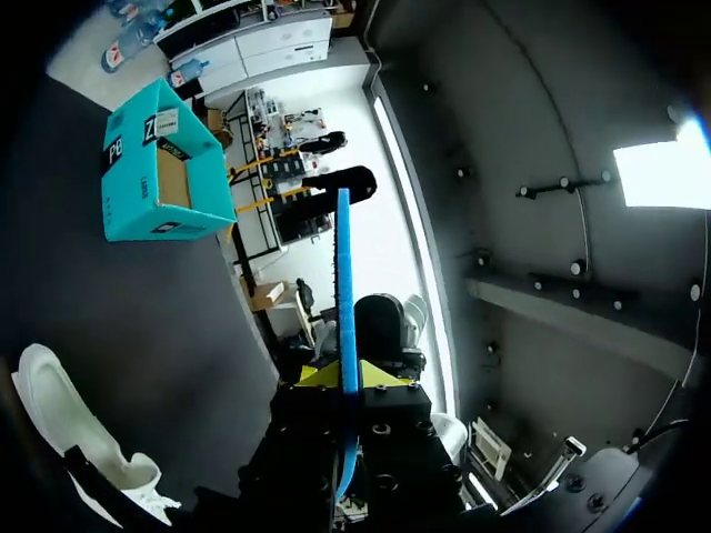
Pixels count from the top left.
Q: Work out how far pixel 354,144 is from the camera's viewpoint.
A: The camera sees pixel 354,144 at a depth of 122.7 in.
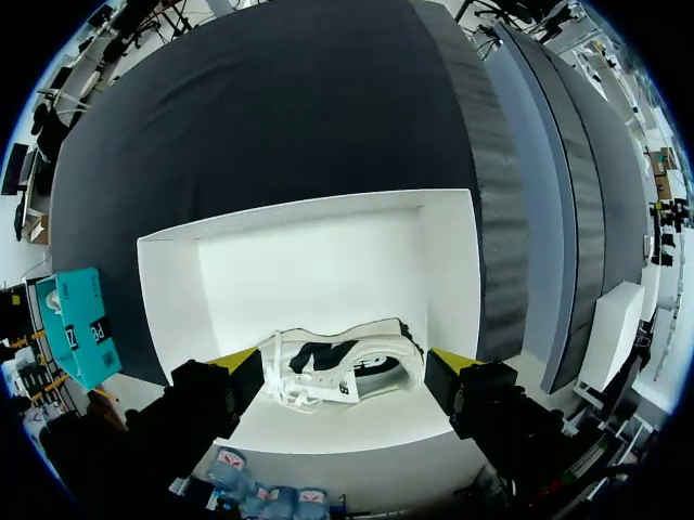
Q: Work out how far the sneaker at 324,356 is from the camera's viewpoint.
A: The camera sees the sneaker at 324,356 at a depth of 11.3 in.
